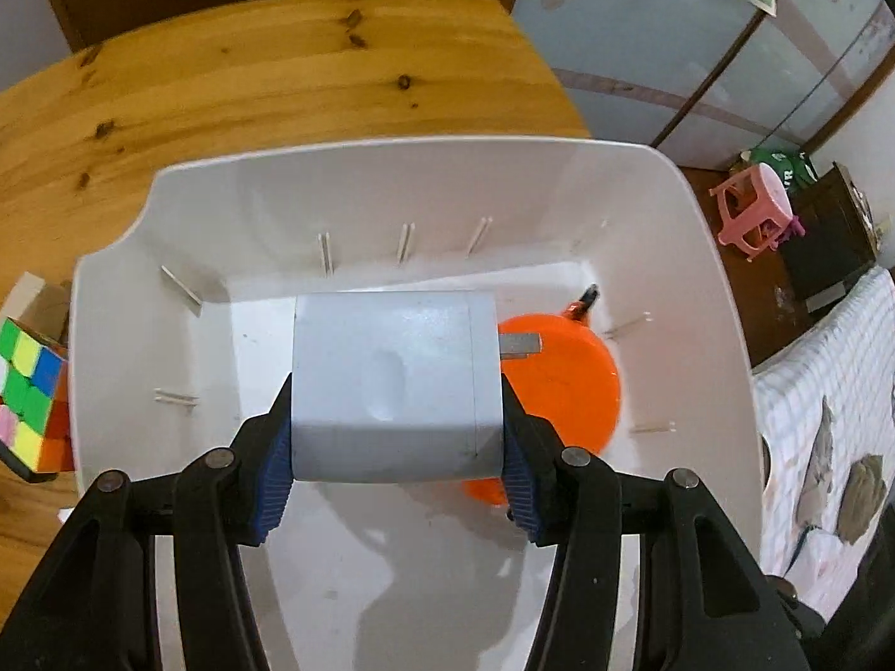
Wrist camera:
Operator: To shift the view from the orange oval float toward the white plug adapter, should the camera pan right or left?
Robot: left
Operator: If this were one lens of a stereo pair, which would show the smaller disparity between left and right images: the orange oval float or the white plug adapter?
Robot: the orange oval float
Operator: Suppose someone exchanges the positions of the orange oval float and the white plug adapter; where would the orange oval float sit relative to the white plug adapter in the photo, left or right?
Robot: left
